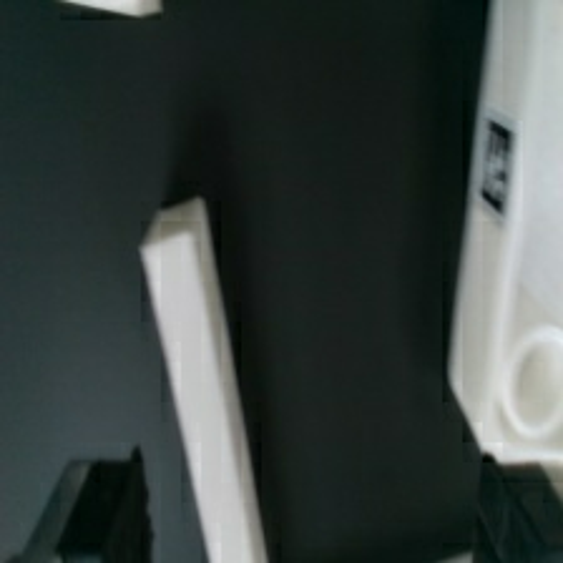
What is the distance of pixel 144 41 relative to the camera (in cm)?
17.5

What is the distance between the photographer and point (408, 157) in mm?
189

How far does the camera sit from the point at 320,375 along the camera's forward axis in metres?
0.21

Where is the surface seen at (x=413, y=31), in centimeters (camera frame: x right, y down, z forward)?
(5.7, -6.2, 17.7)

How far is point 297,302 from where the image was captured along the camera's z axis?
0.666 ft

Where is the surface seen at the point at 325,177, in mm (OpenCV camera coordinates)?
(19, -27, 190)

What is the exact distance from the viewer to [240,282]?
0.20 m

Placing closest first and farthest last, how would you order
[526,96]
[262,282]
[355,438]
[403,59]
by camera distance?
[526,96], [403,59], [262,282], [355,438]

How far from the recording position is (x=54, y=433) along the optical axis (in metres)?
0.21

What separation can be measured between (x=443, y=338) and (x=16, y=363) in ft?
0.73

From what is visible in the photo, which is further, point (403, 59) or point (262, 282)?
point (262, 282)

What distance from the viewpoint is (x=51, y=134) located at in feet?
0.60

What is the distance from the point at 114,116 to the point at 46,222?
0.150 feet

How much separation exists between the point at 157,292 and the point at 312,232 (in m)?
0.07

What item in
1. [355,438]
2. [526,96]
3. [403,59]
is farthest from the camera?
[355,438]

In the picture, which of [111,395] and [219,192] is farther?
[111,395]

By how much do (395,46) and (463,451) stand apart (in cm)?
13.2

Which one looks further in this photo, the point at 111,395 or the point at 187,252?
the point at 111,395

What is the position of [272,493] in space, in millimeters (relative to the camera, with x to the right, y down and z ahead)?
(-7, 70, 227)

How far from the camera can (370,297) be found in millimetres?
204

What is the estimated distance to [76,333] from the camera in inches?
7.97

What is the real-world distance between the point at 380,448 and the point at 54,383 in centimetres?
17.6

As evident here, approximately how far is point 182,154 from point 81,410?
97 mm
